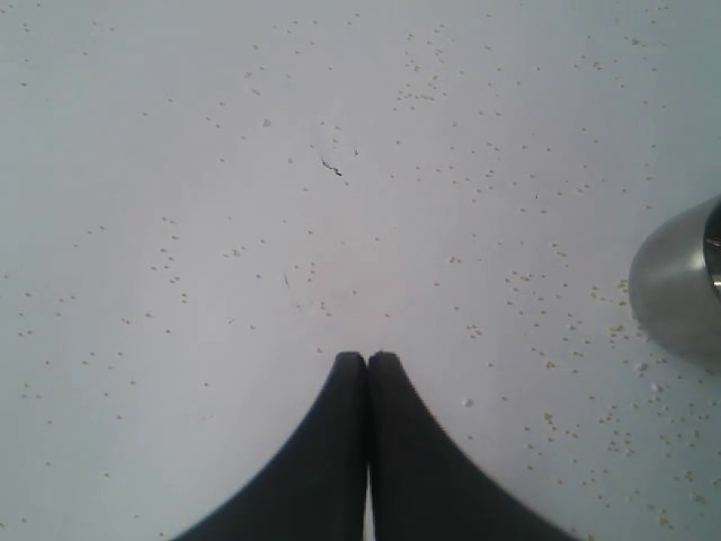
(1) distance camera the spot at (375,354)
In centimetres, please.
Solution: 28.8 centimetres
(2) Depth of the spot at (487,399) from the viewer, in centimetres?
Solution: 28.1 centimetres
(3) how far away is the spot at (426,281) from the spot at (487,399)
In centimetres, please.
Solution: 6.7 centimetres
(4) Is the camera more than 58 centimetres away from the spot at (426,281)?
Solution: No
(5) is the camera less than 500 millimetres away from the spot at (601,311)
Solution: Yes
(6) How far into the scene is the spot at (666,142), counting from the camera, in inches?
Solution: 12.4 inches
